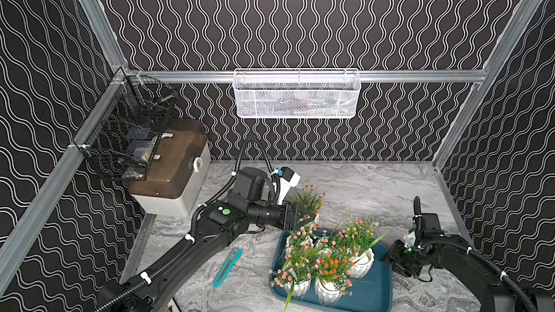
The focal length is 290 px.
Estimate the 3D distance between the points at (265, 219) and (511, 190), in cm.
74.1
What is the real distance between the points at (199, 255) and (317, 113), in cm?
60.9
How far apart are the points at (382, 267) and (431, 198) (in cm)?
38.1
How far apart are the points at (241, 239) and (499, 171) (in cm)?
86.2
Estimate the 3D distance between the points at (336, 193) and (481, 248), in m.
0.530
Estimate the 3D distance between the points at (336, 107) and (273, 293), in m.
0.598
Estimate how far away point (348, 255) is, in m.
0.880
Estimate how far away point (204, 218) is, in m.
0.555
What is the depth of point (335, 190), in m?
1.150
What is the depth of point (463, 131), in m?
1.096
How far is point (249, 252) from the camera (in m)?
0.966
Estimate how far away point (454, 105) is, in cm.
105.3
